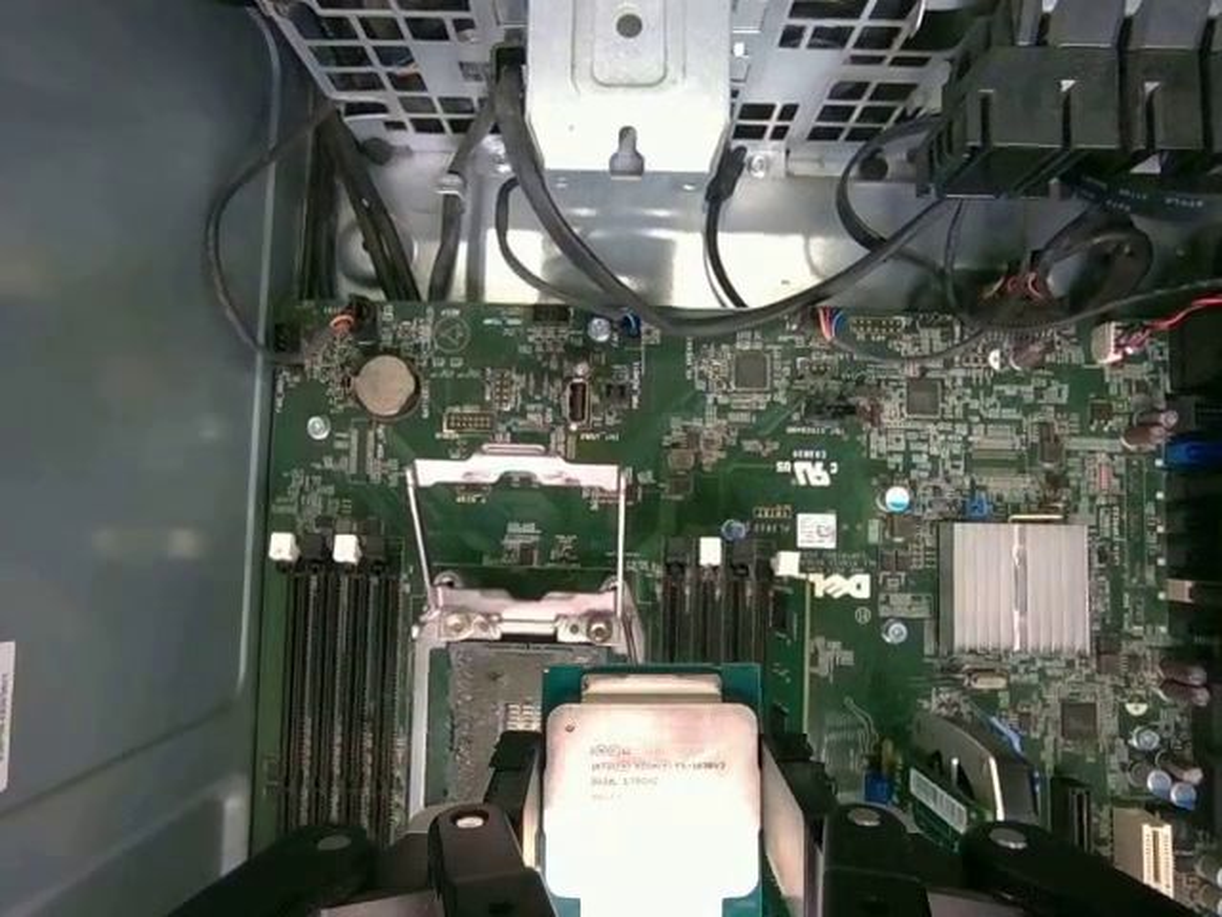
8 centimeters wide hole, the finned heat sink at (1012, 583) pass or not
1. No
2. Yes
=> 2
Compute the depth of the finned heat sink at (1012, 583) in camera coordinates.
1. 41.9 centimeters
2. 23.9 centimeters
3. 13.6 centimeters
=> 2
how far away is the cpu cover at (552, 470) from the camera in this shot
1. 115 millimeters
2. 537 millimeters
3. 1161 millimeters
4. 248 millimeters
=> 4
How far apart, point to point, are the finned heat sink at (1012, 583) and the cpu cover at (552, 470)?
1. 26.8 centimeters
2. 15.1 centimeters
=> 2
